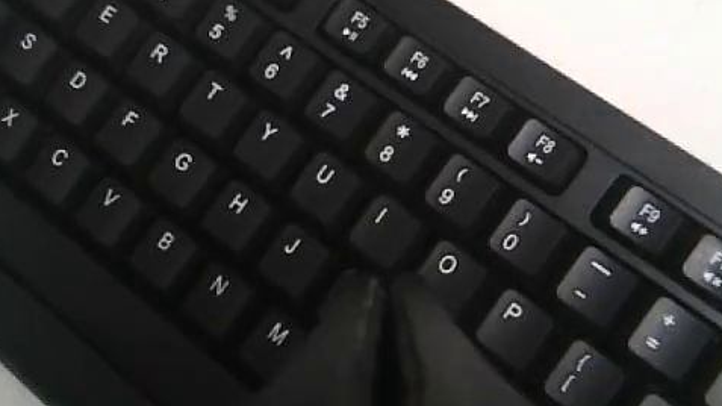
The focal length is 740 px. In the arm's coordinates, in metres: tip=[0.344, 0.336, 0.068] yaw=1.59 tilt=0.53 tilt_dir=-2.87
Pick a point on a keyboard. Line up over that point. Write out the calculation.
Keyboard: at (121, 99)
Where the gripper would land: (414, 338)
Offset right in the picture: about -0.079 m
Offset up in the picture: about 0.061 m
Picture right, in the arm's axes = (cos(yaw), sin(yaw)) = (cos(1.59), sin(1.59)) = (-0.019, 1.000)
Picture up, in the arm's axes = (-sin(yaw), cos(yaw)) = (-1.000, -0.019)
Move = offset right * picture right + offset up * picture up = -0.079 * (-0.019, 1.000) + 0.061 * (-1.000, -0.019) = (-0.059, -0.080) m
Goal = tip + move = (0.344, 0.336) + (-0.059, -0.080) = (0.285, 0.256) m
Distance to move = sqrt((-0.059)^2 + (-0.080)^2) = 0.099 m
Lined up before moving (within 0.02 m)? 0.099 >= 0.02, so no
